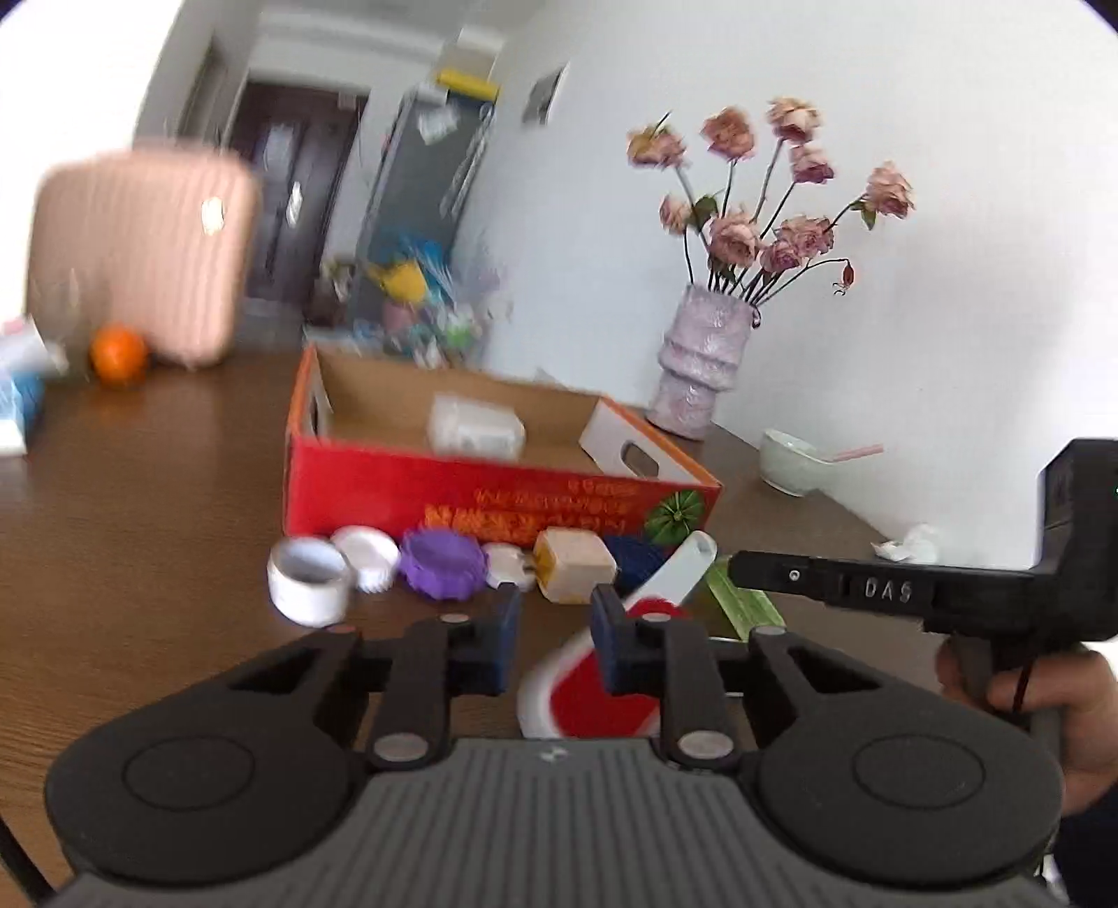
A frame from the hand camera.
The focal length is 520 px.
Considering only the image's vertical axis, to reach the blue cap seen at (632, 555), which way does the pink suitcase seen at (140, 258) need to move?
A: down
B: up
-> A
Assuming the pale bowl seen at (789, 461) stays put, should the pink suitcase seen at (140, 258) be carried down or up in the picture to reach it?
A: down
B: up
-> A
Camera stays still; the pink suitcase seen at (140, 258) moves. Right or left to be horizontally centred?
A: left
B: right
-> B
